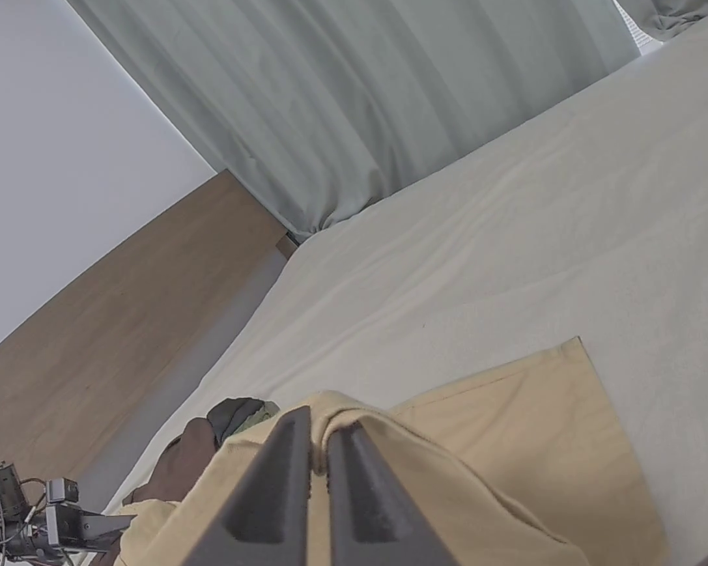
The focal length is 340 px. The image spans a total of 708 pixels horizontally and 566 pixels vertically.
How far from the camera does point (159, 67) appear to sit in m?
1.071

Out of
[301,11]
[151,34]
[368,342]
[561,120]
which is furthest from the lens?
[151,34]

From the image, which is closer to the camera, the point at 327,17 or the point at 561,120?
the point at 561,120

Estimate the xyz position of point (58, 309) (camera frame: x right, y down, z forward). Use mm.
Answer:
(-835, 104, 754)

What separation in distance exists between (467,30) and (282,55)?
0.614 m

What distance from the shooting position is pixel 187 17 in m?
0.936

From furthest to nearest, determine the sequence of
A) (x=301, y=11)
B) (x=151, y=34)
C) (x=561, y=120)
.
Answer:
(x=151, y=34) → (x=301, y=11) → (x=561, y=120)

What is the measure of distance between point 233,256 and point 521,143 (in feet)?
3.410

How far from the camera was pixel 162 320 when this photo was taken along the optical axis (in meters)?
0.974

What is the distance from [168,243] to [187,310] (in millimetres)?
250

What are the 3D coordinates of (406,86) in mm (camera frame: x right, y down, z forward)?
(176, -607, 947)

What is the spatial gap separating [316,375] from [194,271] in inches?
28.49

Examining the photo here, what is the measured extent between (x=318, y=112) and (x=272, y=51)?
27.3 centimetres

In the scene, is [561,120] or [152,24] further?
[152,24]

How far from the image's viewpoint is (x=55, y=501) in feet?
1.075

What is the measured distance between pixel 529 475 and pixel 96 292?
3.611ft

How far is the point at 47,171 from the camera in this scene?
0.820 metres

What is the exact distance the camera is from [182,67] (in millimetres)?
1062

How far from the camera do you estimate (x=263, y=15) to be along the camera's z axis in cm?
86.7

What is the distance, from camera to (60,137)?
2.852ft

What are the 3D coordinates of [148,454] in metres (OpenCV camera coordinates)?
(-0.502, 0.450, 0.723)

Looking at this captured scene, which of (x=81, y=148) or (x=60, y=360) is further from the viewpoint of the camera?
(x=81, y=148)

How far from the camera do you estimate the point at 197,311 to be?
106.8 centimetres
